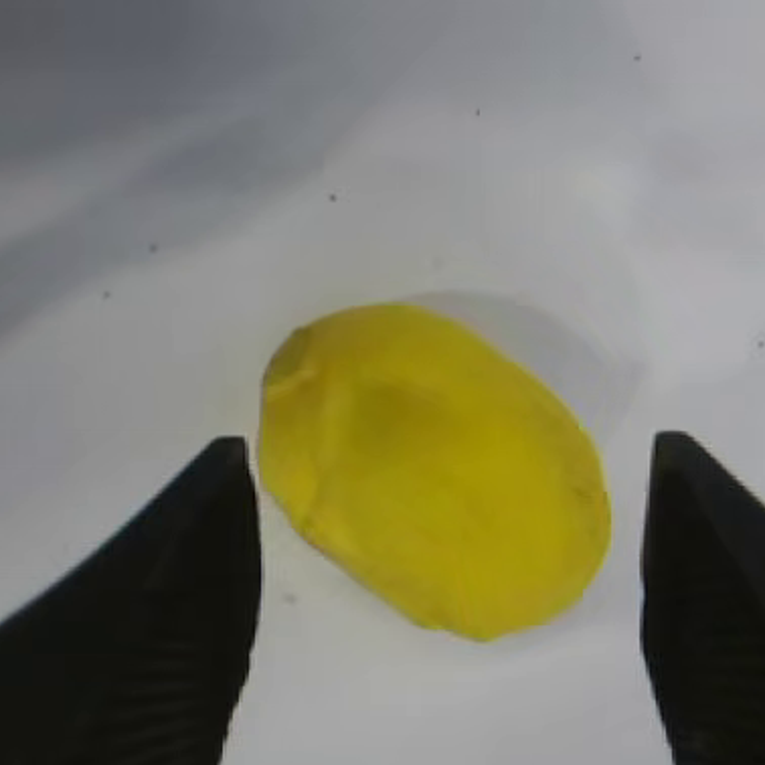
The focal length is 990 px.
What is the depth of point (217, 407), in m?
0.184
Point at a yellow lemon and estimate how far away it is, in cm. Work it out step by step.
Location: (419, 456)
Edges: (275, 353), (587, 581)
Apparent span = sqrt((587 - 275)**2 + (581 - 353)**2) = 386 px
Physical span ~ 6.8 cm
Distance from the camera = focal length * physical span / apparent span = 990 * 6.8 / 386 = 17.4 cm
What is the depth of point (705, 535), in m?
0.094
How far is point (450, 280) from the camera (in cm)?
19.8
